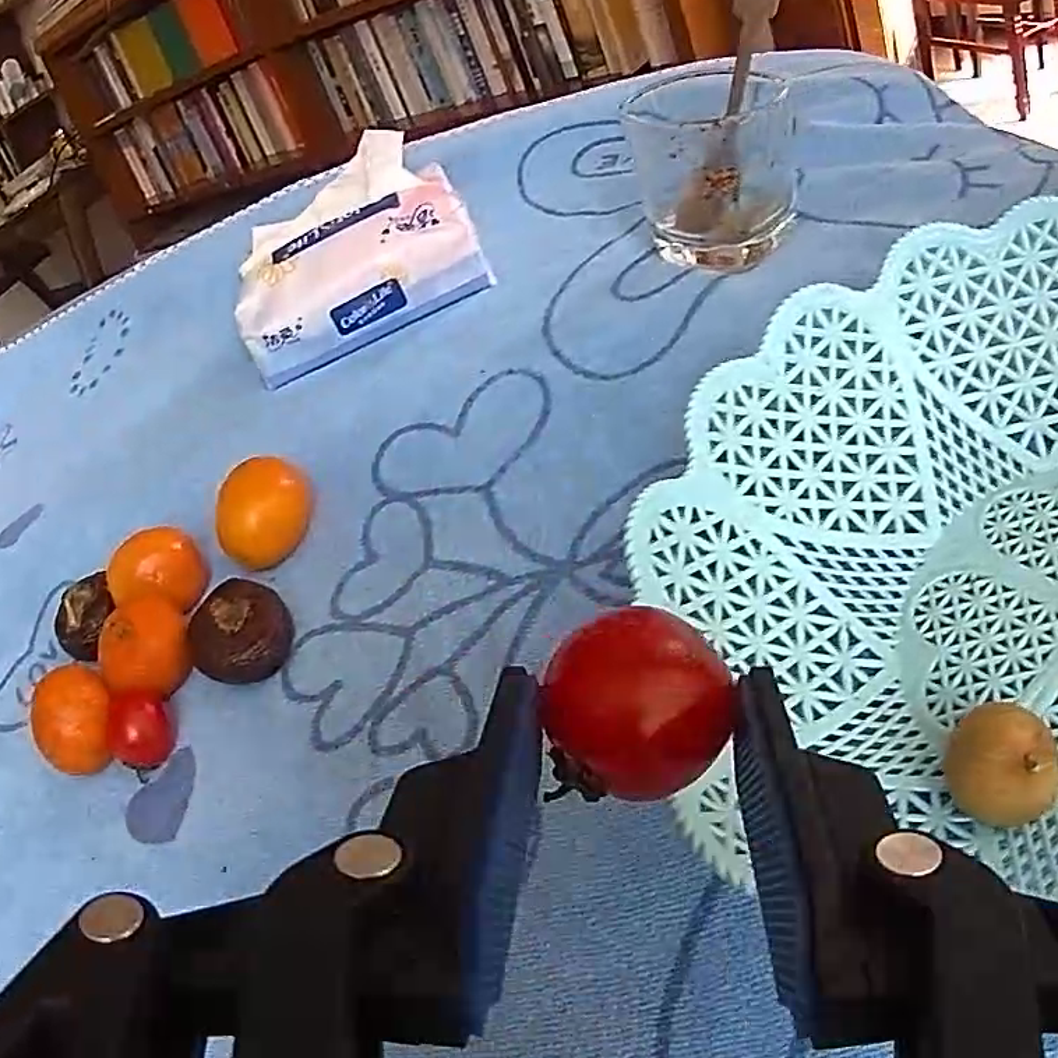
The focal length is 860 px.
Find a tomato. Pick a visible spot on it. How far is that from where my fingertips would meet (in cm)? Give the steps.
Where the fingertips would meet: pixel (636, 716), depth ≈ 12.9 cm
Tomato: pixel (637, 705), depth ≈ 11.5 cm
Forward = object depth - fingertip depth = 11.5 - 12.9 = -1.4 cm
Right of the fingertips ≈ 0.0 cm
Down from the fingertips ≈ -0.6 cm
Straight-line distance = √(forward² + right² + down²) = √((-1.4)² + 0.0² + (-0.6)²) = 1.5 cm
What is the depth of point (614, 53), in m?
1.227
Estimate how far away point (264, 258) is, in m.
0.404
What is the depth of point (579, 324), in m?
0.361
